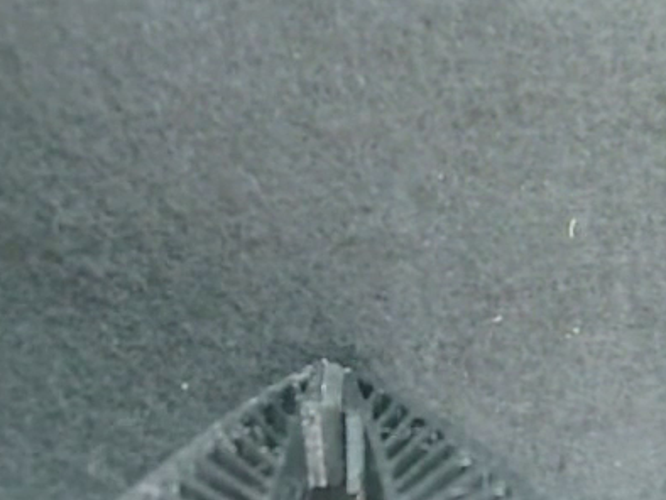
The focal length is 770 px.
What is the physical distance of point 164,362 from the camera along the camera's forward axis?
0.127m

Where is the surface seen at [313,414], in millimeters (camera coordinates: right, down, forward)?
(-3, 25, 115)

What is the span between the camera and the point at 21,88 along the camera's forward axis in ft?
0.401

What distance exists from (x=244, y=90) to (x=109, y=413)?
56mm

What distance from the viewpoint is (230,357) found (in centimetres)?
12.6

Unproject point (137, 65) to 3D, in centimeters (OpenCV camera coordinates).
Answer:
(-3.0, -2.9, 12.2)

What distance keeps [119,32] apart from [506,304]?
0.246 ft

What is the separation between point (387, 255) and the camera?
123 millimetres

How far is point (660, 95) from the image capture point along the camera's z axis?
0.404 feet

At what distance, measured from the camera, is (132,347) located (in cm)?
12.7

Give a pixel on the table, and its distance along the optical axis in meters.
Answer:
(519,112), 0.121 meters

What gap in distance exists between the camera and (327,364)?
12.3 centimetres

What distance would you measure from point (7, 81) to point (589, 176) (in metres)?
0.093

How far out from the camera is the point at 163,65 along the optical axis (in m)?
0.122

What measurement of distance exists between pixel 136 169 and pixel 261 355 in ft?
0.116
